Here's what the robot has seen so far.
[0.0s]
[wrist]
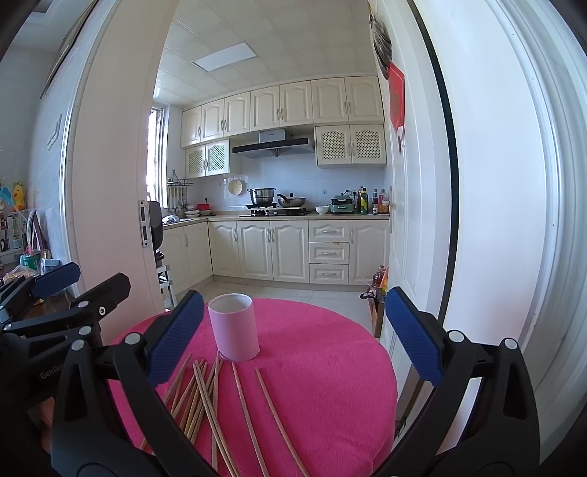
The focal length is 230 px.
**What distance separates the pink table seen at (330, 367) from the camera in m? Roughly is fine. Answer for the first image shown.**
0.31

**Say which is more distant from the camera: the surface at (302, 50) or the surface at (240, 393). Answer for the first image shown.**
surface at (302, 50)

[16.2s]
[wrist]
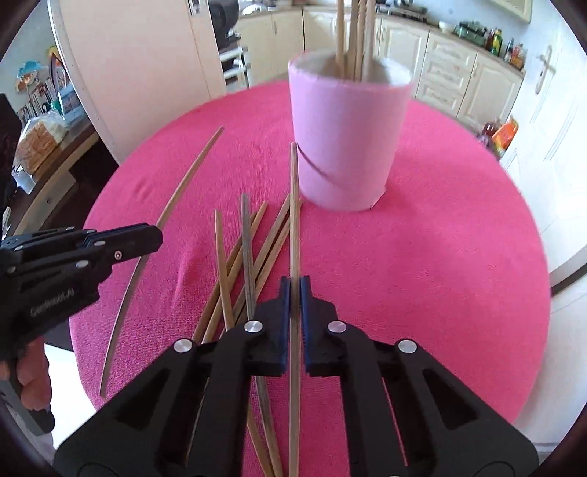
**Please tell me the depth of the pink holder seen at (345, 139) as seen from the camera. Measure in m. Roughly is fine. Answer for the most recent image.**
0.13

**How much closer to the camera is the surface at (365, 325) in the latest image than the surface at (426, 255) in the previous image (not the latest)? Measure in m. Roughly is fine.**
0.31

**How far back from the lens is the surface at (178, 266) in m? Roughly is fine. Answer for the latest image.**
0.18

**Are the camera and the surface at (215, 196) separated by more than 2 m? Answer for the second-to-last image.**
Yes

